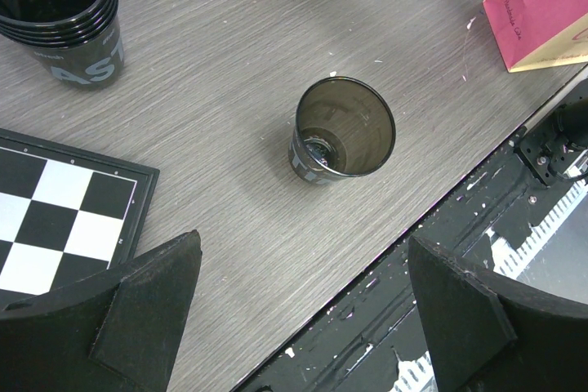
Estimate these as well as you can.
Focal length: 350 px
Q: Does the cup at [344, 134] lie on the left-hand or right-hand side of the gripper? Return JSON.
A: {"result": "right"}
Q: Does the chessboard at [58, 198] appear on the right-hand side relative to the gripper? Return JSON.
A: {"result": false}
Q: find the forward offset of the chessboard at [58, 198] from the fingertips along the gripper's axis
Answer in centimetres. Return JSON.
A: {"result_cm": 10.3}
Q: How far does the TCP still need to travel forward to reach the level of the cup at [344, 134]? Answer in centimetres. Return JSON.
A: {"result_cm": 19.8}
